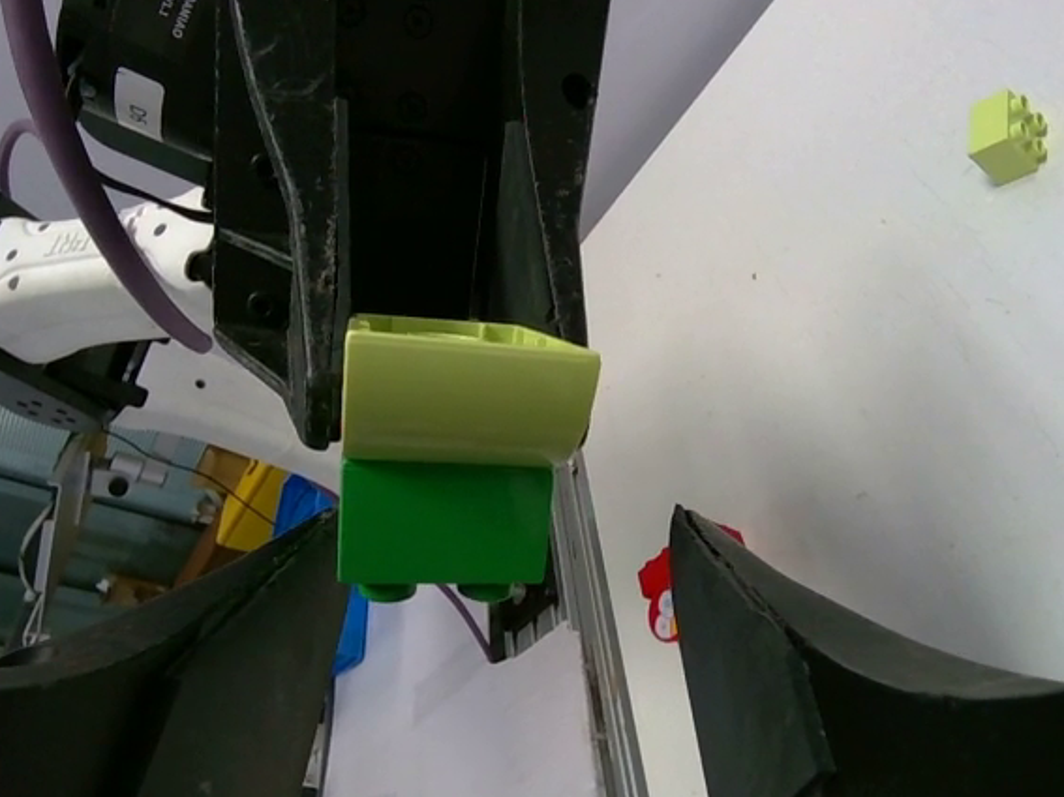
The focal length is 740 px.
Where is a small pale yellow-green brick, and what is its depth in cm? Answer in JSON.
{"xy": [1006, 147], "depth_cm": 35.8}
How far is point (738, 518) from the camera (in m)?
0.46
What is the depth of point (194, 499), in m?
4.20
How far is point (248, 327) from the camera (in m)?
0.17
